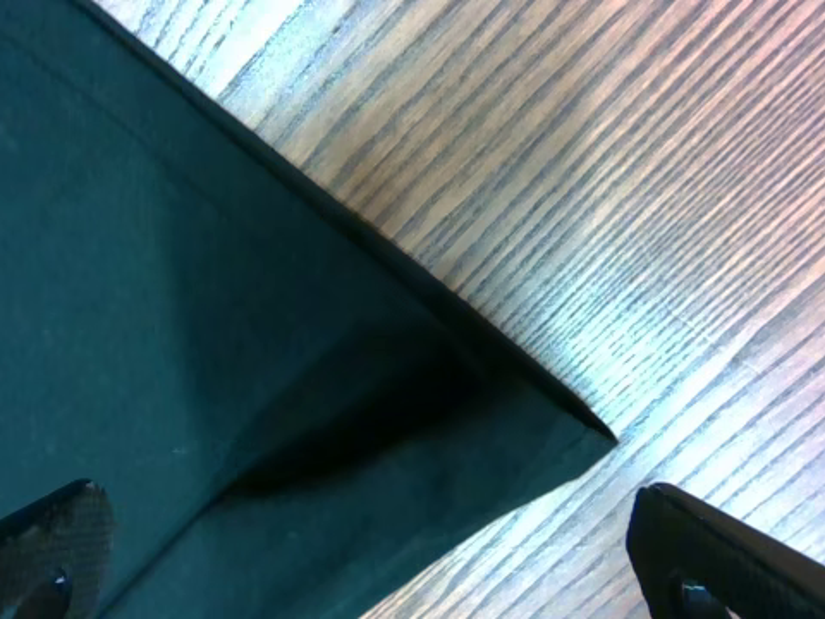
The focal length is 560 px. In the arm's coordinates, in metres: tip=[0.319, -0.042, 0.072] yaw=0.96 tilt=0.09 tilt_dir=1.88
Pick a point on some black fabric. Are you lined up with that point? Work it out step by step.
Black fabric: pixel (124, 317)
Going straight down, the gripper lands at: (357, 329)
Offset right in the image ~ -0.069 m
Offset up in the image ~ 0.005 m
Image right, in the arm's axes = (cos(yaw), sin(yaw)) = (cos(0.96), sin(0.96)) = (0.574, 0.819)
Image up, in the arm's axes = (-sin(yaw), cos(yaw)) = (-0.819, 0.574)
Move = offset right * image right + offset up * image up = -0.069 * (0.574, 0.819) + 0.005 * (-0.819, 0.574) = (-0.044, -0.054) m
Target = tip + move = (0.319, -0.042) + (-0.044, -0.054) = (0.275, -0.096) m
Length of the move = sqrt((-0.044)**2 + (-0.054)**2) = 0.070 m
Lined up (within 0.02 m)? 0.070 >= 0.02, so no
